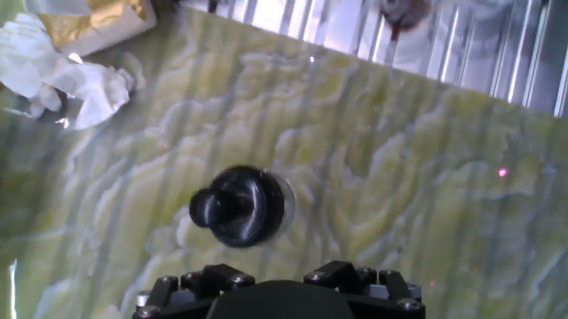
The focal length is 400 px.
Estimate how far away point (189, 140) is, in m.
0.421
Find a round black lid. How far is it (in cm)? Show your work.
Pixel: (235, 207)
Opposite edges: (212, 231), (276, 180)
Apparent size = √((276 - 212)² + (231 - 180)²) = 82 px
Actual size ≈ 6.2 cm
Depth = focal length × actual size / apparent size = 400 × 6.2 / 82 = 30.2 cm
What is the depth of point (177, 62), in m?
0.423
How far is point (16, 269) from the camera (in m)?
0.402
